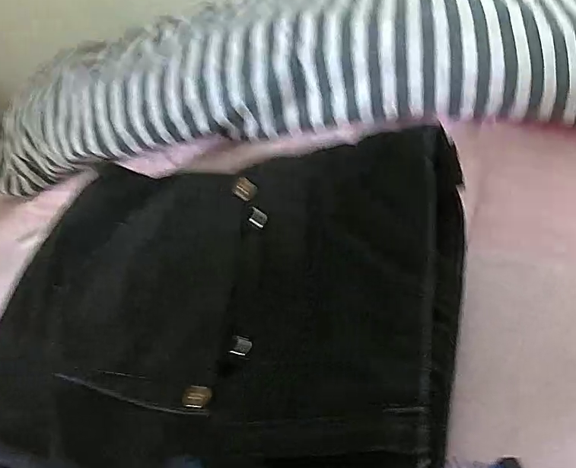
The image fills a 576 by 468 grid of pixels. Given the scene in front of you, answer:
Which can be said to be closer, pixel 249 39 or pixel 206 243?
pixel 206 243

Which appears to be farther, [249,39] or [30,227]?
[30,227]

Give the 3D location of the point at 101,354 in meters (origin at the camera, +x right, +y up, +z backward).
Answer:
(-0.089, -0.053, -0.205)

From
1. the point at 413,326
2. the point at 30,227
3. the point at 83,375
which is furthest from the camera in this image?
the point at 30,227

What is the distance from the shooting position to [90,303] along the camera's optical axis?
0.234 m

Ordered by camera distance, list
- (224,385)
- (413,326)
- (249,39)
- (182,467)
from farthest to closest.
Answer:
(249,39) → (224,385) → (413,326) → (182,467)

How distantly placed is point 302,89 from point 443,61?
10.0cm

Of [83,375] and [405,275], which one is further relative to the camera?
[83,375]

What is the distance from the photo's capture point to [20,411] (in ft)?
0.631

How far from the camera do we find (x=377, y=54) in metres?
0.301

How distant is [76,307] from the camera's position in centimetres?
23.6

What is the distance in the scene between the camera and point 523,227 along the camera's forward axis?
0.233 metres

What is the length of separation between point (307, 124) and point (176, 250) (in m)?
0.165

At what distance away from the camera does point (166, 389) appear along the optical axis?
0.580 ft

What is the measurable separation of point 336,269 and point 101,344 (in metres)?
0.123

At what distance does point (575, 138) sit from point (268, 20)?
233 millimetres

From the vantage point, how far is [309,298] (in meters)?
0.162

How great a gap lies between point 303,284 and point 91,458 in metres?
0.110

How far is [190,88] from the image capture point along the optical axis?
1.130 feet

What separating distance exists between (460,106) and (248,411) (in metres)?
0.261

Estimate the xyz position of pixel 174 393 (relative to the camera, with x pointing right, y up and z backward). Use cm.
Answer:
(-4.6, -6.1, -17.4)

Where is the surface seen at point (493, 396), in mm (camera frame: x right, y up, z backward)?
(83, -64, -170)

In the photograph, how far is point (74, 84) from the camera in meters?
0.384
